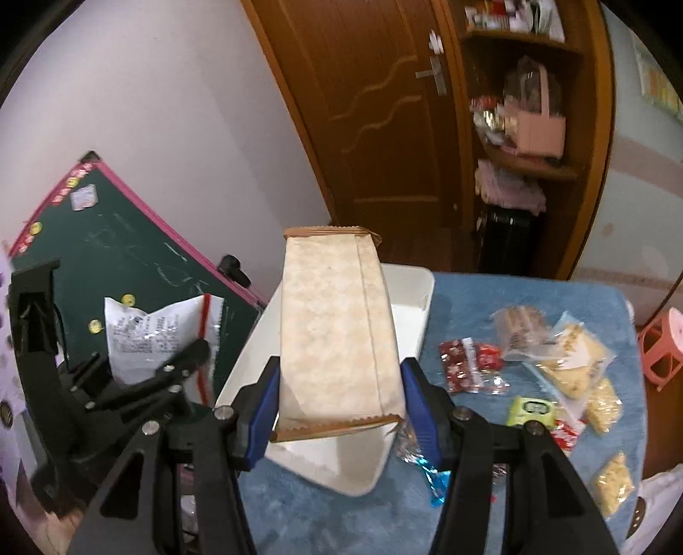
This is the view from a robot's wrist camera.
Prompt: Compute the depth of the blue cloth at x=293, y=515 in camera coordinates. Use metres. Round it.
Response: 0.27m

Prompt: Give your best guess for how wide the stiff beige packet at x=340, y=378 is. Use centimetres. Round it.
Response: 5cm

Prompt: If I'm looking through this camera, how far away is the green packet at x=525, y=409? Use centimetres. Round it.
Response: 26cm

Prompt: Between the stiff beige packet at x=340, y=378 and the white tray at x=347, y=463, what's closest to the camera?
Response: the stiff beige packet

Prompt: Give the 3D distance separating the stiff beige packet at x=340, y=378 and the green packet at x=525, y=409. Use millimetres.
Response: 316mm

